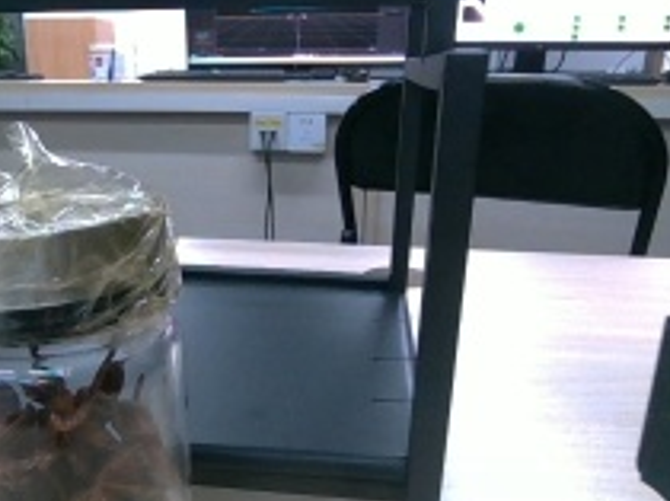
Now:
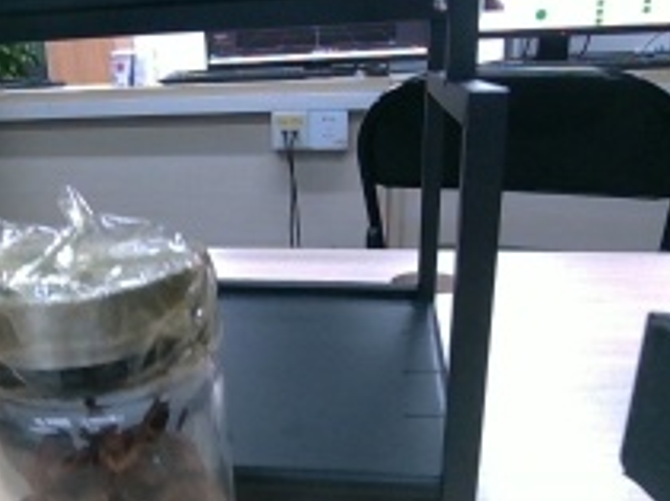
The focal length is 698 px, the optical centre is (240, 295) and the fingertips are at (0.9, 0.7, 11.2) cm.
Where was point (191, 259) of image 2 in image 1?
[149, 205]
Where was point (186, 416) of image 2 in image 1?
[142, 383]
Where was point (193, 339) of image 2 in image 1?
[148, 289]
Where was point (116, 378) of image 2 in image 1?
[63, 324]
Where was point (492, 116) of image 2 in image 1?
[470, 81]
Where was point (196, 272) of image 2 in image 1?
[154, 219]
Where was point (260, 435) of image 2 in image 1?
[221, 415]
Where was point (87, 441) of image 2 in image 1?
[34, 400]
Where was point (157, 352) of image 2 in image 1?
[108, 299]
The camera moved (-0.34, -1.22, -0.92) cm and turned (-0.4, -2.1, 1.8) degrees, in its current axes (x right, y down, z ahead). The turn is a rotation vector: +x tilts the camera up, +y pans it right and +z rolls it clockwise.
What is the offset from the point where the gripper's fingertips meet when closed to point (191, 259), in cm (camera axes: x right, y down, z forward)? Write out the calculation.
Same point in image 1: (149, 205)
Lens distortion: small
Corrected for the turn = (149, 205) rotated by (0.4, 2.1, -1.8) degrees = (172, 203)
Disparity in y = 203 - 259 = -56 px
Pixels from centre = 203 - 295 = -92 px
Depth = (focal length × move down - pixels from centre × move ahead) / disparity = (698 × (-1.22) - (-92) × (-0.92)) / (-56) = (-851.56 - 84.64) / (-56) = -936.2 / (-56) = 16.7 cm
Right of the camera = (x - centre x) × depth / focal length = (191 - 240) × 16.7 / 698 = -1.2 cm
Down from the camera = (y - centre y) × depth / focal length = (259 - 295) × 16.7 / 698 = -0.9 cm
From the fingertips = (right, down, depth) - fingertips = (-1.2, -0.9, 16.7) - (0.9, 0.7, 11.2) = (-2.1, -1.6, 5.5) cm
Is that point where the fingertips would close? no
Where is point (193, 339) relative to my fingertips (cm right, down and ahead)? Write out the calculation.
Same point in image 1: (148, 289)
Lens distortion: small
Corrected for the turn = (148, 289) rotated by (0.4, 2.1, -1.8) degrees = (174, 287)
Disparity in y = 287 - 339 = -52 px
Pixels from centre = 287 - 295 = -8 px
Depth = (focal length × move down - pixels from centre × move ahead) / disparity = (698 × (-1.22) - (-8) × (-0.92)) / (-52) = (-851.56 - 7.36) / (-52) = -858.92 / (-52) = 16.5 cm
Right of the camera = (x - centre x) × depth / focal length = (193 - 240) × 16.5 / 698 = -1.1 cm
Down from the camera = (y - centre y) × depth / focal length = (339 - 295) × 16.5 / 698 = 1.0 cm
From the fingertips = (right, down, depth) - fingertips = (-1.1, 1.0, 16.5) - (0.9, 0.7, 11.2) = (-2.0, 0.3, 5.3) cm
Is that point where the fingertips would close? no
